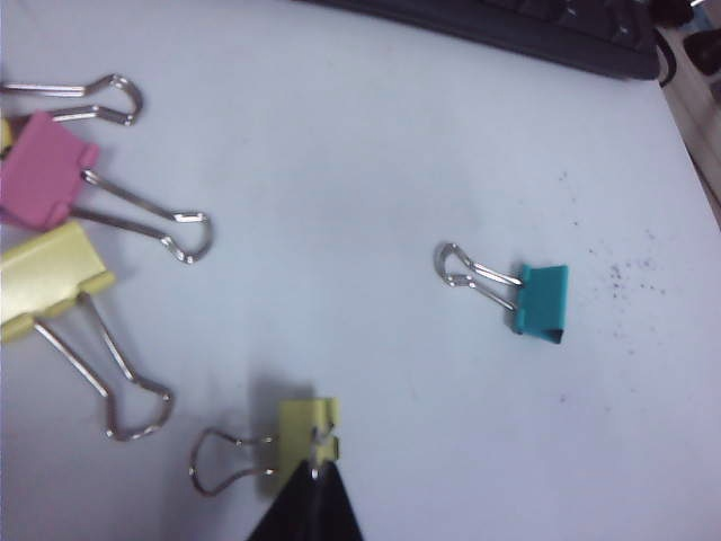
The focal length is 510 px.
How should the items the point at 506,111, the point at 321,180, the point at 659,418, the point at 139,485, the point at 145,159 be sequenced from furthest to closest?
the point at 506,111
the point at 659,418
the point at 321,180
the point at 145,159
the point at 139,485

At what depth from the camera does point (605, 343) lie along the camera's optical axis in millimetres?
192

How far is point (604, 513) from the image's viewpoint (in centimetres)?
16.3

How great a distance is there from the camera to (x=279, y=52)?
16.6 cm

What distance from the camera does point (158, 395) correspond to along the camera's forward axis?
115mm

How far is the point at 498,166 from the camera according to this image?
198mm

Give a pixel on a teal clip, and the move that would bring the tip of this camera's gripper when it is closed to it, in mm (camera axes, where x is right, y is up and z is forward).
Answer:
[542, 300], offset (68, 28, 79)

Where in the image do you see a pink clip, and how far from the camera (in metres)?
(42,180), 0.113 metres

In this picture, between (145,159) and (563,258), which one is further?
(563,258)

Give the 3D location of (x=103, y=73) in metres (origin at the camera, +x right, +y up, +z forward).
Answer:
(-0.070, 0.052, 0.135)

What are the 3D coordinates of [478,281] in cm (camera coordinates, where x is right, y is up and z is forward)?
(3.6, -0.3, 17.0)

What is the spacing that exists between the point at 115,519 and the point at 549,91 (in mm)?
227

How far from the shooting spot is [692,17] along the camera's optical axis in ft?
1.294

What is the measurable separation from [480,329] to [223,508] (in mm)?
92

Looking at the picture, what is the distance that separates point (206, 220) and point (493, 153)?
0.382 feet

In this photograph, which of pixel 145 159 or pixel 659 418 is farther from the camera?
pixel 659 418

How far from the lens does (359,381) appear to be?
0.456ft

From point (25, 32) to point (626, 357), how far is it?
0.217m

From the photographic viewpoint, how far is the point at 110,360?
113 mm

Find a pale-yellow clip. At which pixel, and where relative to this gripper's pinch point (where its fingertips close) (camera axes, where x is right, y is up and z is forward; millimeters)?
[304,431], offset (-5, 3, 19)
